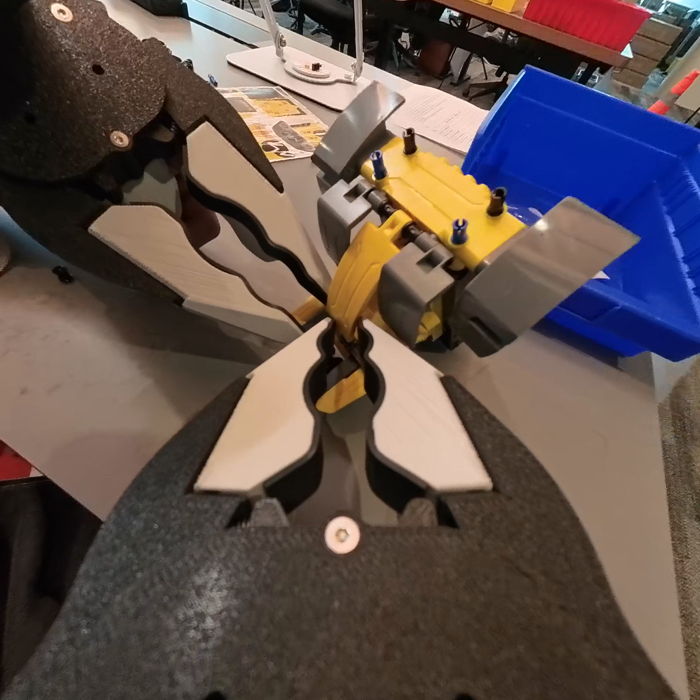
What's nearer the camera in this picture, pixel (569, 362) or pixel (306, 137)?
pixel (569, 362)
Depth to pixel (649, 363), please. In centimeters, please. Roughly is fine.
approx. 25 cm
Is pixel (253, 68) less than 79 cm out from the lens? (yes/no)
yes
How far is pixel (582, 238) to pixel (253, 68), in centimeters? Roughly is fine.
approx. 58 cm
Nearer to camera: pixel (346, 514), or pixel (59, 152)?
pixel (59, 152)
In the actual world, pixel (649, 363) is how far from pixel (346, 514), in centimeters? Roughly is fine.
approx. 29 cm
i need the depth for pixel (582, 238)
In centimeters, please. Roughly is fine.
approx. 9 cm
